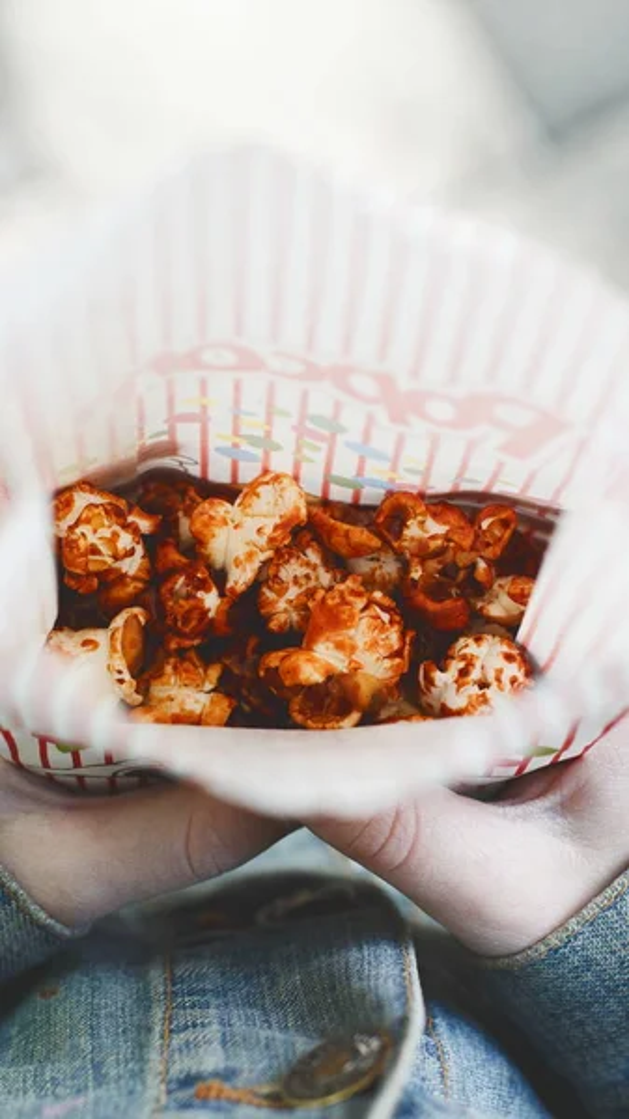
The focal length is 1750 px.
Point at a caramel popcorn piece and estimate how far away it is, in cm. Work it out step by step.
Location: (249, 528)
Endpoints: (209, 564), (295, 482)
Span in the image = sqrt((295 - 209)^2 + (564 - 482)^2) = 119 px
True span: about 3.0 cm
Distance = focal length * true span / span in the image = 1750 * 3.0 / 119 = 44.1 cm
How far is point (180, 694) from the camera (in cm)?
42.4
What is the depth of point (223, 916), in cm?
57.4
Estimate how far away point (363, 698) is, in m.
0.426
